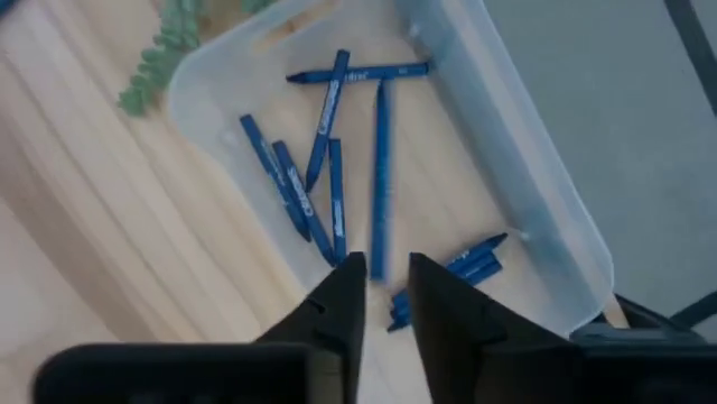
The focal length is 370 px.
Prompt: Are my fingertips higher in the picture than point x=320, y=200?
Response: No

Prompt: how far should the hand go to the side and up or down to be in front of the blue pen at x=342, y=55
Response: Left 1.9 cm, up 6.3 cm

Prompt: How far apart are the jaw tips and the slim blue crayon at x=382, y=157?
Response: Approximately 13.9 cm

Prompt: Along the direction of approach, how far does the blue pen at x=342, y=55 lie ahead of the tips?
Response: Approximately 14.8 cm

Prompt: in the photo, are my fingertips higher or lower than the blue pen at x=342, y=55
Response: Lower

